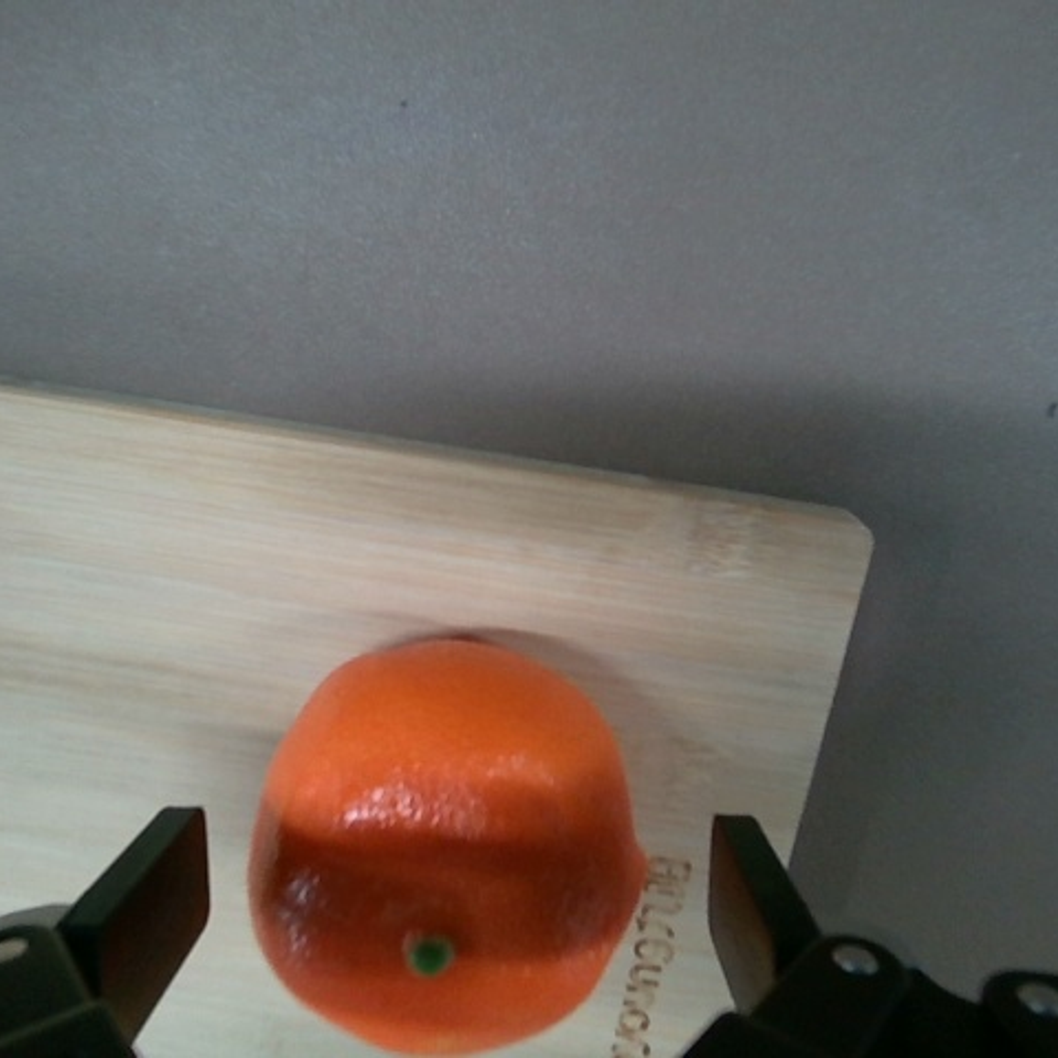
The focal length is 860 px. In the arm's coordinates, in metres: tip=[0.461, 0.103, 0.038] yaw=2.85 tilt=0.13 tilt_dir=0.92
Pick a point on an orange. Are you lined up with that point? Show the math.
Orange: at (446, 871)
Where the gripper would land: (460, 861)
Gap right in the picture ≈ 0.000 m
Gap up in the picture ≈ 0.011 m
Picture right, in the arm's axes = (cos(yaw), sin(yaw)) = (cos(2.85), sin(2.85)) = (-0.958, 0.287)
Picture up, in the arm's axes = (-sin(yaw), cos(yaw)) = (-0.287, -0.958)
Move = gap right × picture right + gap up × picture up = 0.000 × (-0.958, 0.287) + 0.011 × (-0.287, -0.958) = (-0.003, -0.011) m
Target = tip + move = (0.461, 0.103) + (-0.003, -0.011) = (0.458, 0.092) m
Length of the move = √((-0.003)² + (-0.011)²) = 0.011 m
Lined up (within 0.02 m)? 0.011 < 0.02, so yes
